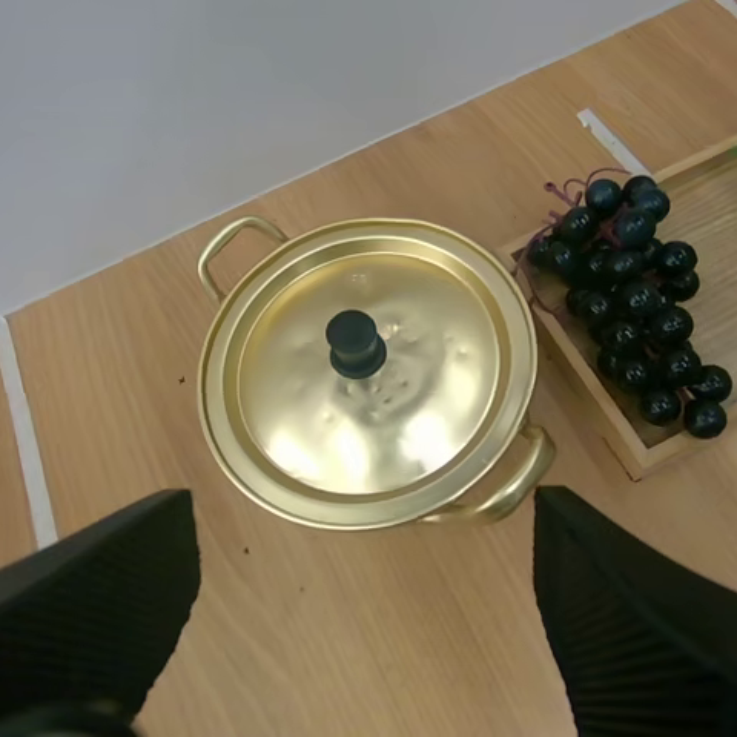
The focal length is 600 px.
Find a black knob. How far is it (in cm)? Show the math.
Position in the image: (356, 340)
Edges: (350, 311), (363, 379)
Size in the image = √((363 - 350)² + (379 - 311)²) = 69 px
Actual size ≈ 3.3 cm
Depth = focal length × actual size / size in the image = 600 × 3.3 / 69 = 28.7 cm
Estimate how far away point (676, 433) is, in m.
0.326
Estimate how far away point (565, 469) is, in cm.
33.7
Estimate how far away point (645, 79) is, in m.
0.455
